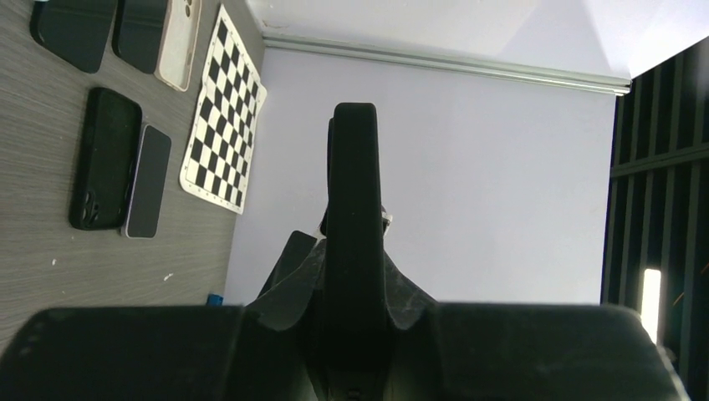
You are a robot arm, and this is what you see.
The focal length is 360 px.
Can you tell how far the case near (354, 210) is from the camera?
[a] 93 mm
[b] 171 mm
[c] 50 mm
[d] 27 mm
[a]
How far back from the lens is the phone near (104, 159)?
[a] 388 mm
[b] 51 mm
[c] 197 mm
[d] 100 mm
[a]
how much further is the point at (670, 81) than the point at (390, 245) from the cam
[a] 1383 mm
[b] 654 mm
[c] 309 mm
[a]
